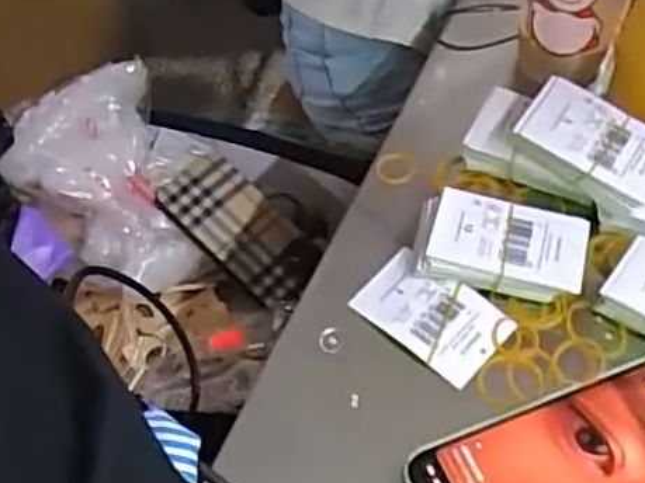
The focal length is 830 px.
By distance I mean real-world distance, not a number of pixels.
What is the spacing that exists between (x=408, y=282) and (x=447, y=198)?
0.175ft

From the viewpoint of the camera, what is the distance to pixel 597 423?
0.40 meters

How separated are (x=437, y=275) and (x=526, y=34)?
191mm

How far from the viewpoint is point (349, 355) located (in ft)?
1.46

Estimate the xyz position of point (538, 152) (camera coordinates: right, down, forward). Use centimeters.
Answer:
(12.3, -5.1, 47.7)

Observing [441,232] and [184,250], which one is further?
[184,250]

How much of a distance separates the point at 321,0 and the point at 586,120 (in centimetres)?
29.0

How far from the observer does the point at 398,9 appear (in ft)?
2.12

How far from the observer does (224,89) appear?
1637mm

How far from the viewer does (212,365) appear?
57.6 centimetres

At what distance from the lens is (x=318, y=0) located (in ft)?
2.25

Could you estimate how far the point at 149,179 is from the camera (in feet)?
2.28

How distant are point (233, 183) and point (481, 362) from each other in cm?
33.6

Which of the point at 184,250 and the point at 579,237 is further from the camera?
the point at 184,250

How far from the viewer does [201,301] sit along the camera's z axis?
0.67 m

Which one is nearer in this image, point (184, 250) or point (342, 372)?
point (342, 372)

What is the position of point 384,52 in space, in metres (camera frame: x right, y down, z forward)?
(0.051, -0.156, 0.688)

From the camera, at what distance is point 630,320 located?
43.2cm

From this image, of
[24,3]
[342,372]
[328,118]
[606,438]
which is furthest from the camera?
[24,3]

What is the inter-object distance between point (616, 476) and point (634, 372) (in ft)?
0.19

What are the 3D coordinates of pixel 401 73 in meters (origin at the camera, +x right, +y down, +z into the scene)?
(0.065, -0.139, 0.690)

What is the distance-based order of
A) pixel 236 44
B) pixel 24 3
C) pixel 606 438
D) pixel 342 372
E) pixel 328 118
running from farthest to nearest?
pixel 236 44, pixel 24 3, pixel 328 118, pixel 342 372, pixel 606 438

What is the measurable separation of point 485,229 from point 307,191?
32.5 cm
